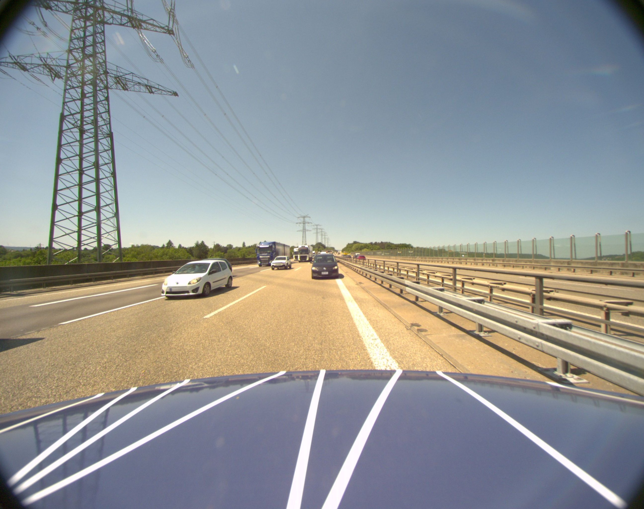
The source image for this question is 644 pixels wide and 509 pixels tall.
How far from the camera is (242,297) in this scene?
9.49 meters

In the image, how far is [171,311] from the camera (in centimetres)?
739

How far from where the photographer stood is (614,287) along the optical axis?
1229 cm

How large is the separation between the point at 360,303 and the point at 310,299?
199cm

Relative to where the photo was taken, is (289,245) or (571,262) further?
(289,245)

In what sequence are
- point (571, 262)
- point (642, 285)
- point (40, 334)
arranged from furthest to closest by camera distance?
point (571, 262) → point (642, 285) → point (40, 334)

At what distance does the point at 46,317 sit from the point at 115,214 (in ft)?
157

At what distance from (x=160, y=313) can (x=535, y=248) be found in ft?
114

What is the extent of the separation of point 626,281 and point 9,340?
30109mm

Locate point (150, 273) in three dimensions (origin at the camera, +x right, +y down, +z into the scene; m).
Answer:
(-16.38, 1.54, 21.48)

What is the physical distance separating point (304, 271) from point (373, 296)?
49.7ft

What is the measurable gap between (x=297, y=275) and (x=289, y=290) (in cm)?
739

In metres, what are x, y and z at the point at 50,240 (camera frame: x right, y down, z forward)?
(-42.87, -2.54, 35.59)

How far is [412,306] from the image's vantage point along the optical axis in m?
6.71

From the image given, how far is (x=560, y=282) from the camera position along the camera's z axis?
14460 mm

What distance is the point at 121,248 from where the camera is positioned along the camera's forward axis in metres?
43.3

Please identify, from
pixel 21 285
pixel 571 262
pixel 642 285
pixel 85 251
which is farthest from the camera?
pixel 85 251

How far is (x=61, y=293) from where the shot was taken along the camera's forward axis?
12.4 m

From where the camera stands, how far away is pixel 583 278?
57.8 feet

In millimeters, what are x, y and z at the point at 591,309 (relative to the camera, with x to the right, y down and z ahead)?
(5113, 990, 4307)

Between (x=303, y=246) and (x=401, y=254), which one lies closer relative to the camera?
(x=303, y=246)

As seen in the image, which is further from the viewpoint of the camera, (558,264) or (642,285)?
(558,264)

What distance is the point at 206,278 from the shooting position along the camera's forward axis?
9.39 m
